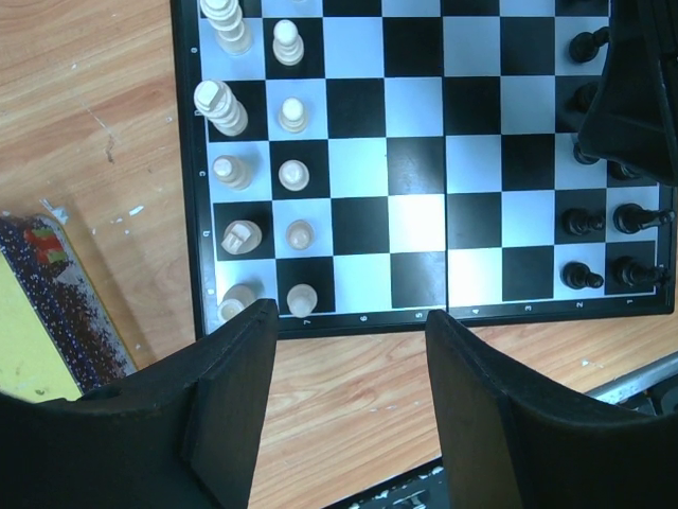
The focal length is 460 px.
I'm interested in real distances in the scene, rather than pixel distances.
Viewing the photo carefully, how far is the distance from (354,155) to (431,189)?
4.7 cm

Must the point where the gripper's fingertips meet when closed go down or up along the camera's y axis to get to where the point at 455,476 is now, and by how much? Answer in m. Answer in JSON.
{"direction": "down", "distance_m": 0.030}

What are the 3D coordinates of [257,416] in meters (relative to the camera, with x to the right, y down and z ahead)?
(-0.021, 0.043, 0.121)

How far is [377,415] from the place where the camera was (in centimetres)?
28.0

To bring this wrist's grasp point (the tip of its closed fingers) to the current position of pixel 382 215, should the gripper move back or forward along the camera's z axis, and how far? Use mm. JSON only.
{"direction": "forward", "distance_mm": 104}

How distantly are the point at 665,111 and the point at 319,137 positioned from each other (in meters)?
0.155

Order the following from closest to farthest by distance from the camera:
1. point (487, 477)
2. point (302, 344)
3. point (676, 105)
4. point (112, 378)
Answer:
point (487, 477)
point (676, 105)
point (112, 378)
point (302, 344)

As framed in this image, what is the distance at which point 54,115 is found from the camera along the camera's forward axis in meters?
0.253

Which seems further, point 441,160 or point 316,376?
point 316,376

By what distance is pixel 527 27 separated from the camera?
0.247m

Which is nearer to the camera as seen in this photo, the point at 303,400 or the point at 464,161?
the point at 464,161

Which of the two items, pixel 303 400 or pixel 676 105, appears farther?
pixel 303 400

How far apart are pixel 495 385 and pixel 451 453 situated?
33mm

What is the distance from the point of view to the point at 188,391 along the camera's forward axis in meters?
0.077

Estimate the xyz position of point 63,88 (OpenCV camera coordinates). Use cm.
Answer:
(-15.0, -9.0, 25.2)

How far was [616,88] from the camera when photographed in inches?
7.56

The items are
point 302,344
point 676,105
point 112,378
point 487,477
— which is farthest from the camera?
point 302,344

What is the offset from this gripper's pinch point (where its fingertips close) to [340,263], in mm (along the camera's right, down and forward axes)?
(-3, -15, 105)

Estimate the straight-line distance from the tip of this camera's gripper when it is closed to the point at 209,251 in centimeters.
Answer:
12.6

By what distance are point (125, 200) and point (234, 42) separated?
0.348 ft

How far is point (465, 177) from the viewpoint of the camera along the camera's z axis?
0.830 ft

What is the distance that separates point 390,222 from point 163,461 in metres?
0.203

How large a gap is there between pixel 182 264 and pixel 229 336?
0.550 feet

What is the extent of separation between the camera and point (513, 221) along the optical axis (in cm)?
25.7

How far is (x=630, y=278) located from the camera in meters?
0.255

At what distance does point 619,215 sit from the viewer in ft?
0.841

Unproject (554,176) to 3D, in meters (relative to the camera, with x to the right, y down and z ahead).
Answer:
(0.123, -0.044, 0.256)
